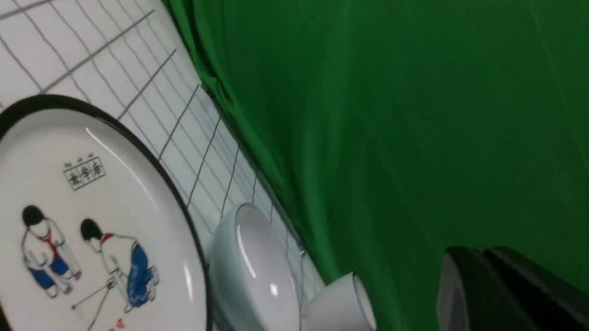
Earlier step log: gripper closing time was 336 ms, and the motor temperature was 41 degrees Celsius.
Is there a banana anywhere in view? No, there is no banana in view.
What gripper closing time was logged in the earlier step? The gripper closing time was 336 ms.
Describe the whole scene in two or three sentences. A tilted view shows a dark-rimmed white plate with two cartoon figures on it, next to a pale bluish-green bowl and a white cup-like object. Behind them are a white wire rack and a large green cloth backdrop. A dark part, likely the gripper, shows at the lower right.
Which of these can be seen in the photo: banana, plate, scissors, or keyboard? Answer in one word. Plate
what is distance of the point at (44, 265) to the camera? About 23.2 cm.
